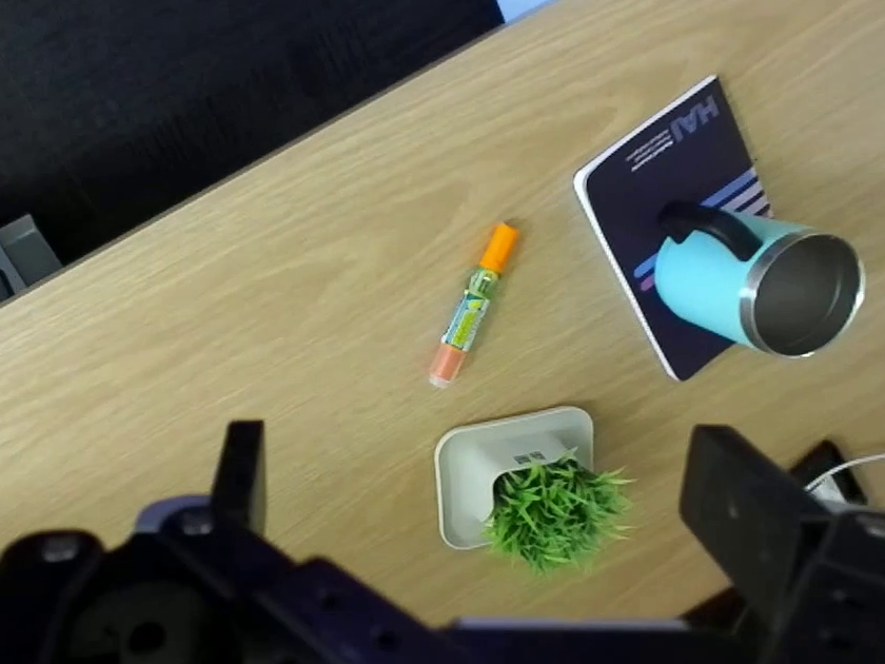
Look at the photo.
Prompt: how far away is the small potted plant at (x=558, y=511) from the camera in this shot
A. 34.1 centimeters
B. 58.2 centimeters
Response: B

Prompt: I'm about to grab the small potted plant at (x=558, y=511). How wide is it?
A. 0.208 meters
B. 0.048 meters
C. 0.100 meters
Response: C

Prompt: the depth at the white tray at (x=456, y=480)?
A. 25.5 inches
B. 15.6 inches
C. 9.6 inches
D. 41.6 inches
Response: A

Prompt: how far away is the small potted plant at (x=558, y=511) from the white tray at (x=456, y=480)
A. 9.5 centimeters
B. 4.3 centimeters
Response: A

